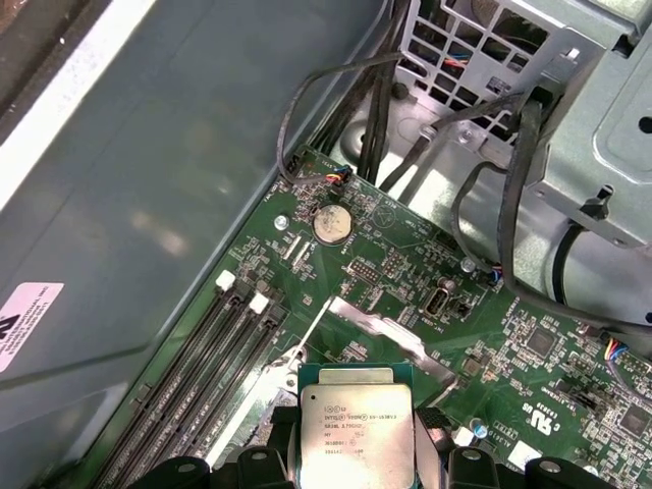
Prompt: I need to know which of the drive cage seen at (x=571, y=111) and the spot at pixel (x=82, y=383) is farther from the camera.
Response: The spot at pixel (x=82, y=383)

Prompt: What's the distance to the cpu seen at (x=357, y=428) from the camera position?
Response: About 14.9 cm

Prompt: Is it more than 30 cm from the camera to the motherboard seen at (x=397, y=286)?
Response: No

Prompt: Which object, the spot at pixel (x=193, y=388) or the spot at pixel (x=22, y=246), has more distance to the camera?
Response: The spot at pixel (x=193, y=388)

